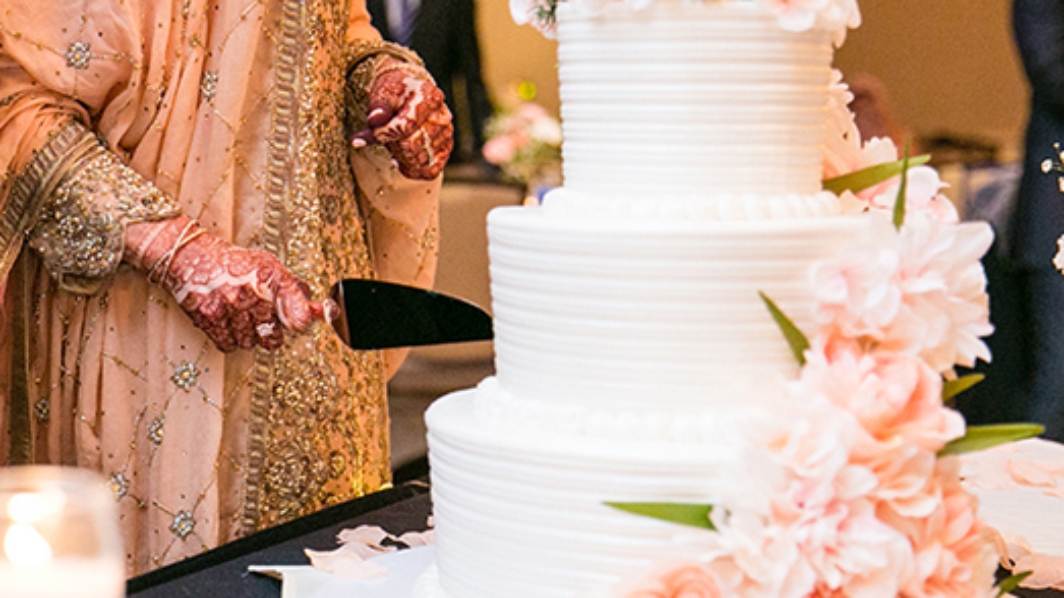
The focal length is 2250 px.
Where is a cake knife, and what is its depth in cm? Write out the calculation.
Position in the image: (401, 316)
Edges: (324, 308), (491, 324)
Span in the image = √((491 − 324)² + (324 − 308)²) = 168 px
True span ≈ 12.2 cm
Distance from the camera = focal length × true span ÷ span in the image = 2250 × 12.2 ÷ 168 = 163.4 cm
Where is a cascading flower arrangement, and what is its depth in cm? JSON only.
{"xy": [857, 399], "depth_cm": 129.2}
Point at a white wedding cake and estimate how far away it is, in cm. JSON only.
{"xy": [719, 346], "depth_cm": 136.2}
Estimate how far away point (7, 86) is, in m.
1.662
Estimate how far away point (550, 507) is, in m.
1.365
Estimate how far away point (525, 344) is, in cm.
142.7
